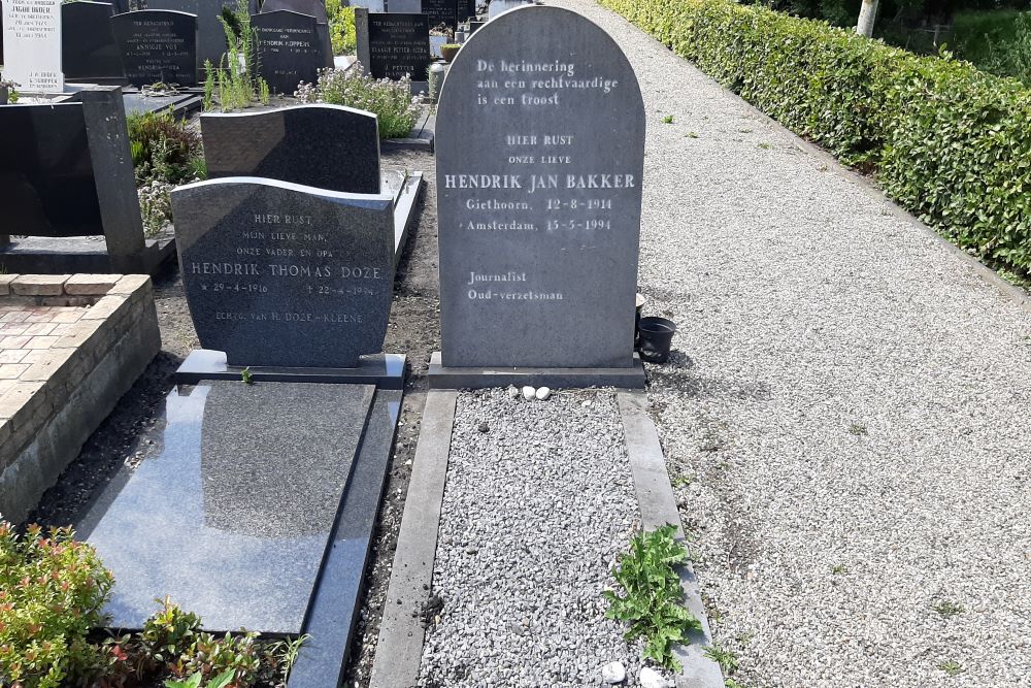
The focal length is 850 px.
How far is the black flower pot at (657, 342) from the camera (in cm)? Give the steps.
Endpoints: (656, 316), (656, 363)
True size ≈ 29.8 cm
Size in pixels = 363 − 316 = 47 px
Depth = focal length × true size / size in pixels = 850 × 29.8 / 47 = 538.9 cm
